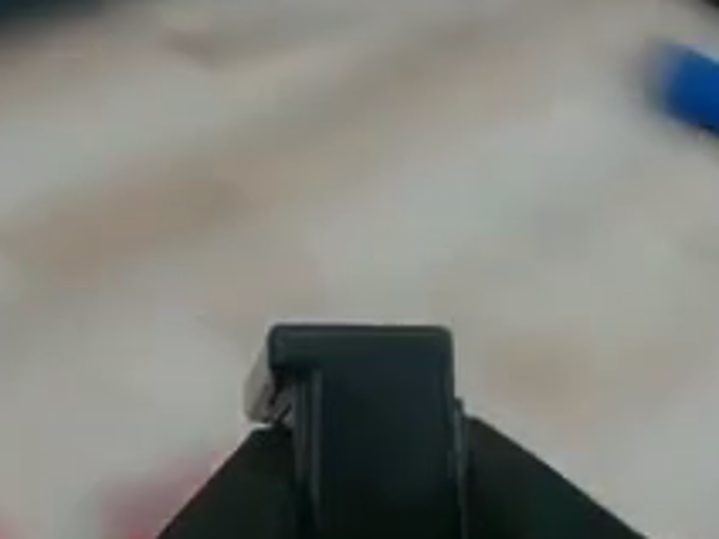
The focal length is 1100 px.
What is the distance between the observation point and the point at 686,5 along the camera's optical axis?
0.58m

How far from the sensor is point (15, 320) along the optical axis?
12.22 inches

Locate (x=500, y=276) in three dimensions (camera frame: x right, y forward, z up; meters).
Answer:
(0.049, 0.396, -0.002)

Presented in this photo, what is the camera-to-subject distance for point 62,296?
32.2 cm

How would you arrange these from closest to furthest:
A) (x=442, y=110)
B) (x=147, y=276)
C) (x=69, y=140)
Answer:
(x=147, y=276), (x=69, y=140), (x=442, y=110)

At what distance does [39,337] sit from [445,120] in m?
0.20

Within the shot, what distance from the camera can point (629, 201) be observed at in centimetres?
45.2

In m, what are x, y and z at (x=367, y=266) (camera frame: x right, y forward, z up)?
(0.002, 0.375, 0.001)

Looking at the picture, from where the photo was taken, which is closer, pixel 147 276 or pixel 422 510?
pixel 422 510

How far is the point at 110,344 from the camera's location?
31.7 centimetres

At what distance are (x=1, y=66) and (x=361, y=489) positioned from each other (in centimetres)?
32.6

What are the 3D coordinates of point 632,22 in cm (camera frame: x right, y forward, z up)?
(13.2, 55.0, 12.1)

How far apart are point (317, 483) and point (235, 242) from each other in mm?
277

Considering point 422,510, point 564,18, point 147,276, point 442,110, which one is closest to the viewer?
point 422,510

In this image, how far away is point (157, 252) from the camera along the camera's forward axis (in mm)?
346

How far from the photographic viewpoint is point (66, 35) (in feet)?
1.30

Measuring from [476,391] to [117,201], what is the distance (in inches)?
5.18

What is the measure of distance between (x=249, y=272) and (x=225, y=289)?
1.2 cm

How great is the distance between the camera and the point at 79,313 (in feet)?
1.05

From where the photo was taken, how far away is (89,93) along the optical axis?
38.2 cm

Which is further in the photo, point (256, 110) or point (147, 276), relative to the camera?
point (256, 110)

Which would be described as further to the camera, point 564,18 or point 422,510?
point 564,18

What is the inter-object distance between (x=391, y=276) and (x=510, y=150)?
0.10 m
